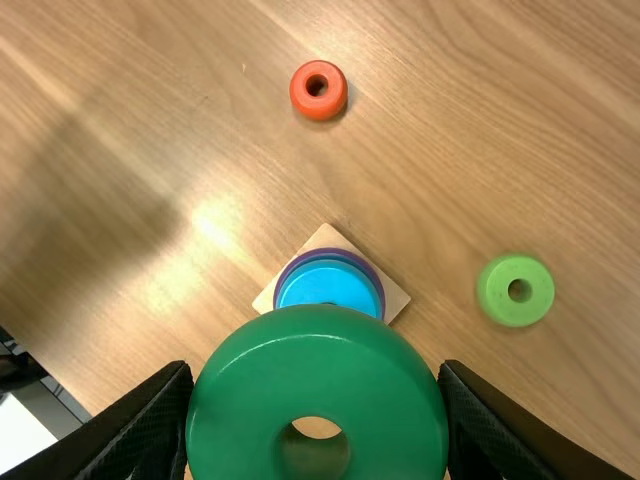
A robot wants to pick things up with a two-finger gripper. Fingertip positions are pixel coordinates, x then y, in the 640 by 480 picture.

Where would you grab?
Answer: [[496, 335], [521, 243]]

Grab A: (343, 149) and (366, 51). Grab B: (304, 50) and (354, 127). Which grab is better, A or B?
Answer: B

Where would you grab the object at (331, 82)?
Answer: [[278, 102], [360, 87]]

